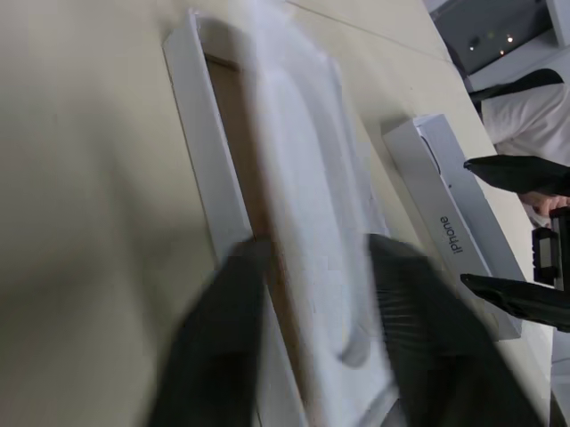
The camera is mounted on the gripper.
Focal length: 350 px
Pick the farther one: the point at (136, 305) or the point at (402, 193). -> the point at (402, 193)
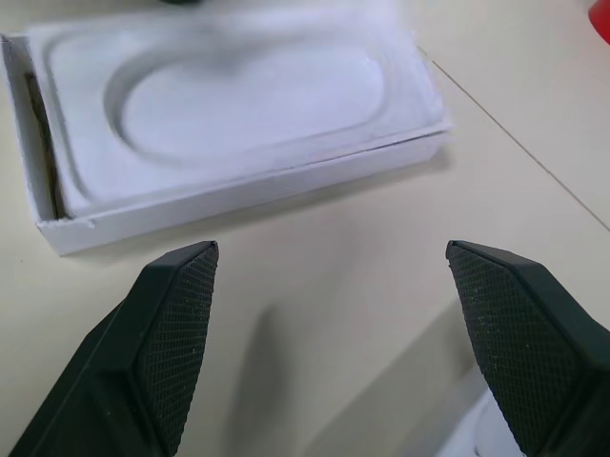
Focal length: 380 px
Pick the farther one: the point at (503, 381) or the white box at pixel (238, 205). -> the white box at pixel (238, 205)
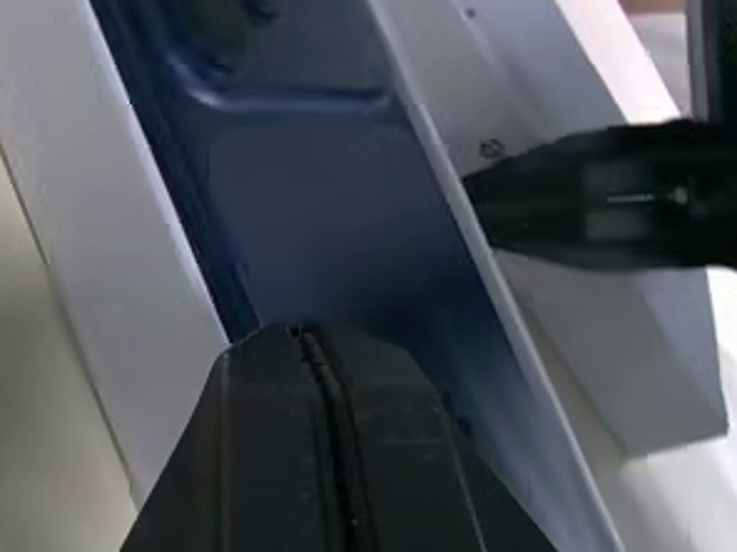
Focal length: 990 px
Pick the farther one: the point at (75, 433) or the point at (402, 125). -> the point at (402, 125)
